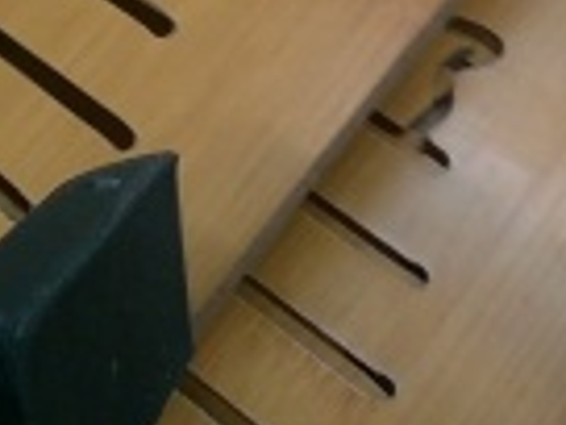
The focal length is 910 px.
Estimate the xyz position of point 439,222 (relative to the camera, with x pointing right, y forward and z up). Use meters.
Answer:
(0.022, 0.126, -0.001)

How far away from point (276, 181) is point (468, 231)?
0.032m

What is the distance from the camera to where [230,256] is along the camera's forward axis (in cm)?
10.6

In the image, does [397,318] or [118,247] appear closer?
[118,247]

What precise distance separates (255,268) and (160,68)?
30 millimetres

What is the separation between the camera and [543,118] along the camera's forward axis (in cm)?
12.6

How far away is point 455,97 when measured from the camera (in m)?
0.119

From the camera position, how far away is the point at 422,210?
12.4 cm

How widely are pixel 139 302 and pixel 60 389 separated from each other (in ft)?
0.047

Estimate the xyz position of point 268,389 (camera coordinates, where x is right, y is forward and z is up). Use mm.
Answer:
(-1, 113, -21)

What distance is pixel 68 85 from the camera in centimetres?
12.7

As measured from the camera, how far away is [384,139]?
11.7 cm

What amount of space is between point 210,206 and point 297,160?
0.45 inches

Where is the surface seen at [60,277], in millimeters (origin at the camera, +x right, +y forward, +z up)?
(-17, 74, -5)

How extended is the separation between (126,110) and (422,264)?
0.044 meters

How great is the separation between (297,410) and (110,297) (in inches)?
1.58

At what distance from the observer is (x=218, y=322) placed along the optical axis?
0.115 m

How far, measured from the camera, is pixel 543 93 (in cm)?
12.7

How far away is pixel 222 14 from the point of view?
0.402 feet
